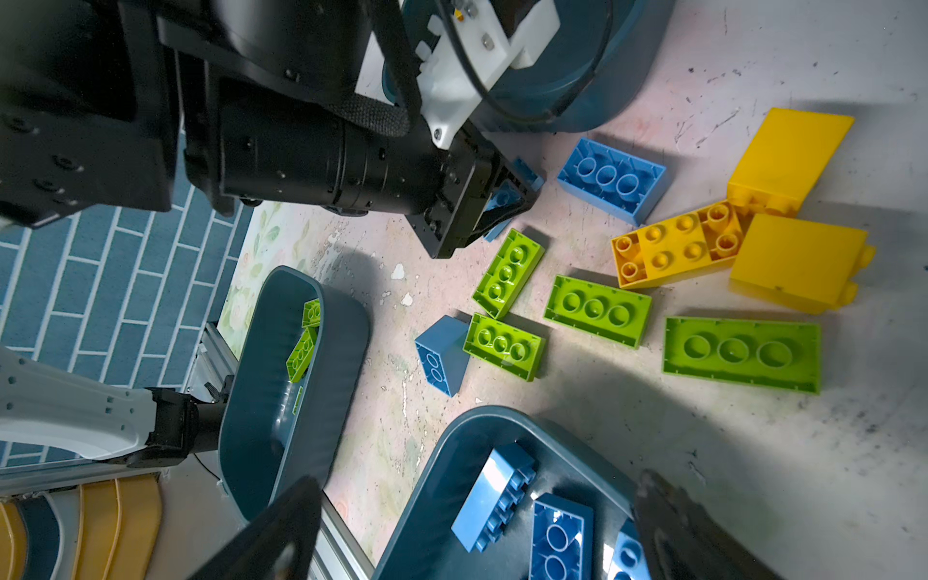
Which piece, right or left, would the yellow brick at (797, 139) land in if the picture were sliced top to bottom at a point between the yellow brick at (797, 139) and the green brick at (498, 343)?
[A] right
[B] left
[A]
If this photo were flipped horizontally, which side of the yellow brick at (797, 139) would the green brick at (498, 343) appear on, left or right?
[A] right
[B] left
[A]
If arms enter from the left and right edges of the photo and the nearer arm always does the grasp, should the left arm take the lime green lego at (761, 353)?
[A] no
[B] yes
[A]
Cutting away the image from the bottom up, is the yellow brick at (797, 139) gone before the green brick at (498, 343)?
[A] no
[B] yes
[A]
